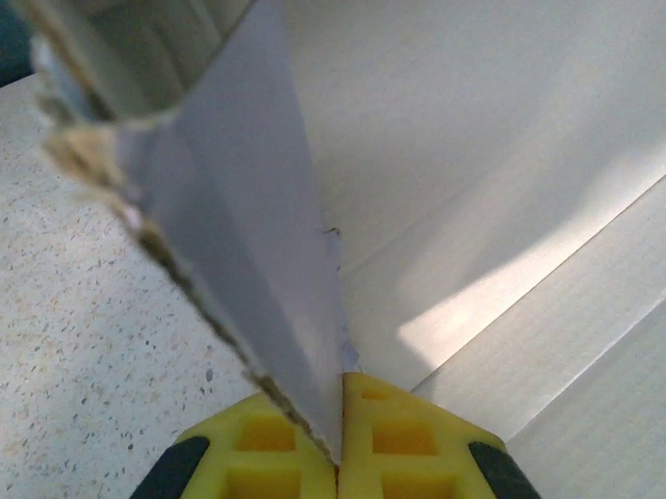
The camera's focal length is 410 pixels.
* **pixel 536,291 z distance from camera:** 15 centimeters
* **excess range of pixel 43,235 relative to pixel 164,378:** 9 centimeters
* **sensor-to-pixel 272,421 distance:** 7 centimeters
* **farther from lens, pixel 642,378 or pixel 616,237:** pixel 616,237
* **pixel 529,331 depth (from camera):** 14 centimeters
